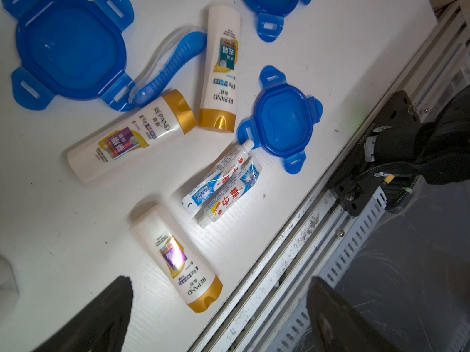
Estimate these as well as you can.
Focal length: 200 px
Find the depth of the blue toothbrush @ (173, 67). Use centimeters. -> 19.8 cm.
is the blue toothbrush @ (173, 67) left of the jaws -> Yes.
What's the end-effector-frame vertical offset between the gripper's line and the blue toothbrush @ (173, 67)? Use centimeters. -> Up: 9.0 cm.
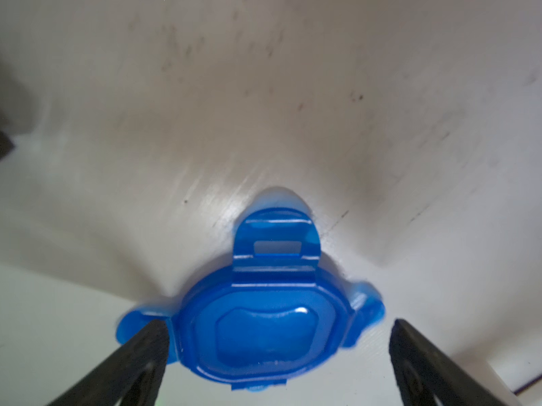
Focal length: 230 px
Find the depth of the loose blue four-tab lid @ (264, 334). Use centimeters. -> 10.6 cm.
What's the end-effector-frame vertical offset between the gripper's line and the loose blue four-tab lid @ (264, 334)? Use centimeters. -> Down: 1.1 cm.
